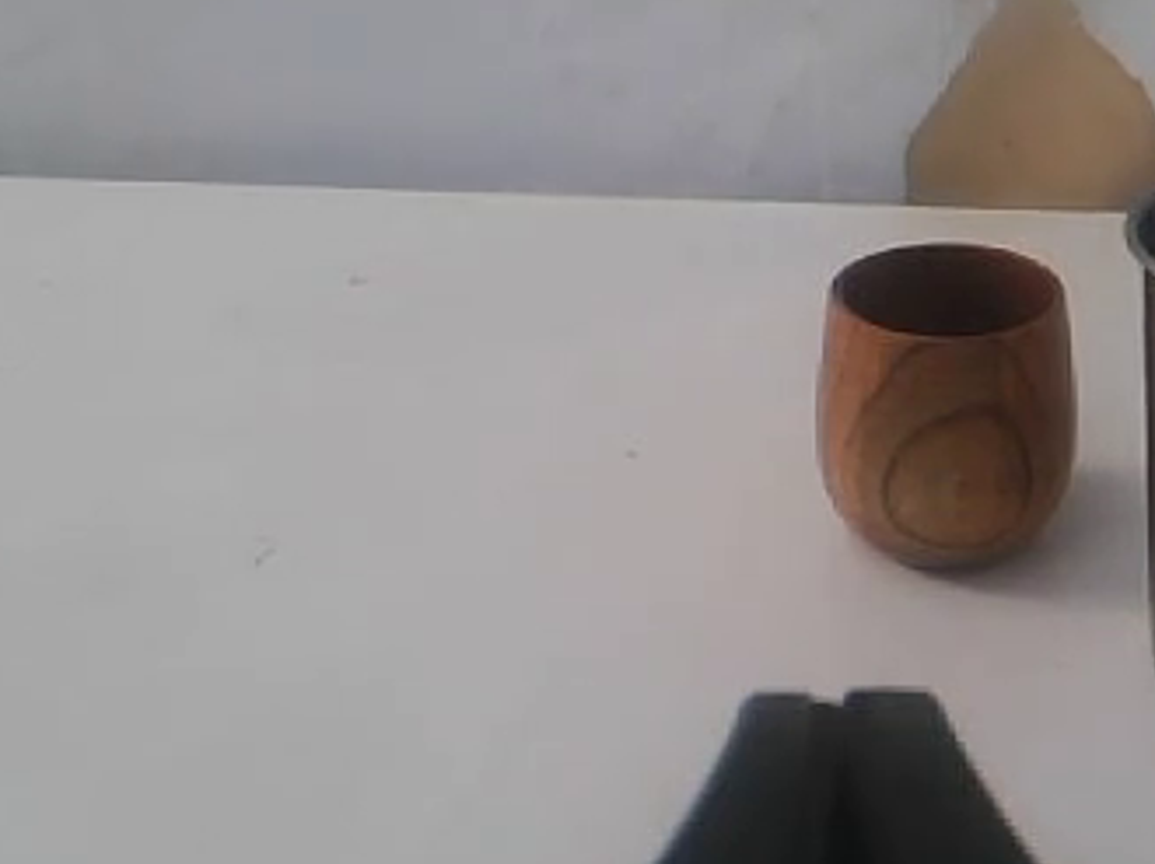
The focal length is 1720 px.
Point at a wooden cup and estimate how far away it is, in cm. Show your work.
Position in the image: (943, 414)
Opposite edges: (946, 246), (946, 568)
Span in the image = 568 - 246 = 322 px
True span ≈ 9.4 cm
Distance from the camera = focal length × true span / span in the image = 1720 × 9.4 / 322 = 50.2 cm
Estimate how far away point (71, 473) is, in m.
0.56
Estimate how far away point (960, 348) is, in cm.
45.4
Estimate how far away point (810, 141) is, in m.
0.78
